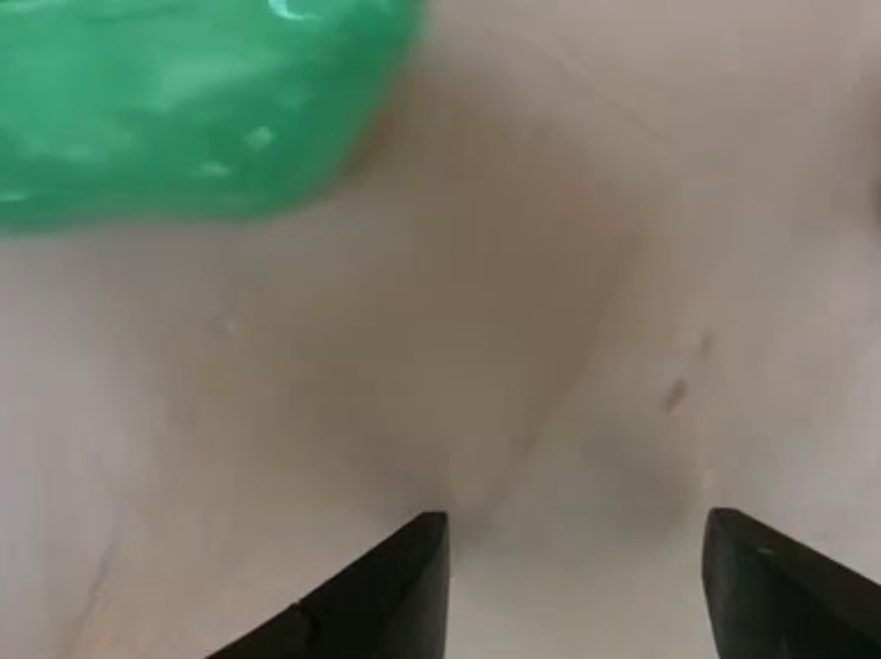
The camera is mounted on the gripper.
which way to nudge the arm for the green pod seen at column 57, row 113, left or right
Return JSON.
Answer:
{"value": "left"}
